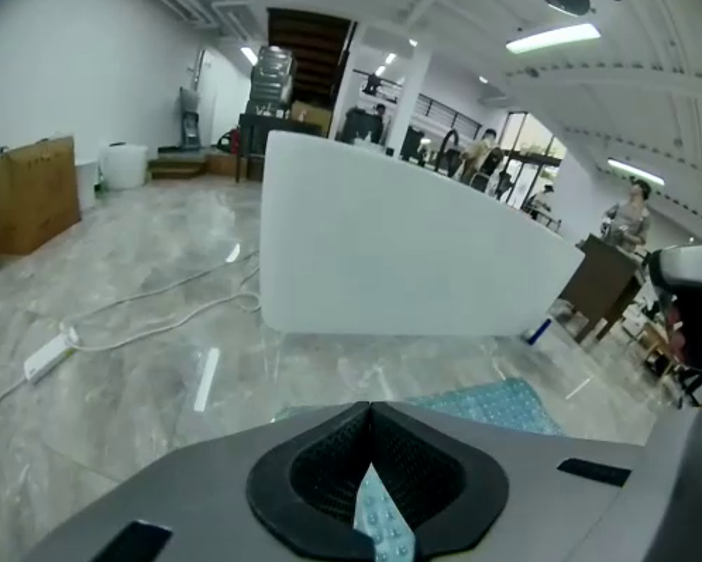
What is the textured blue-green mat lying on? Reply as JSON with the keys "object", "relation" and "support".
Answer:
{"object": "textured blue-green mat", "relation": "on", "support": "floor"}
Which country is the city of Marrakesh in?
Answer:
Morocco
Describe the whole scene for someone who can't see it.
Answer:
This is a wide, tilted view of a bright indoor workspace with white walls and a shiny, grey marbled floor. A big smooth white object stands in the middle, with a white power strip and cable on the floor to the left and a brown box beyond them. People and equipment can be seen in the background, and part of a grey and black gripper fills the bottom of the view.
What's the range from the camera to the point at x=388, y=250? Roughly is fine.
Answer:
That's 58 centimeters.
Which is further off, point x=336, y=127 or point x=233, y=395?
Answer:
Point x=336, y=127.
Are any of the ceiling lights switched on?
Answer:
Yes, several are lit.
How far does the camera sit from point x=353, y=137? Roughly is fine.
Answer:
Looks like 292 centimeters.
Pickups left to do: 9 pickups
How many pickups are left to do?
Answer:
9 pickups
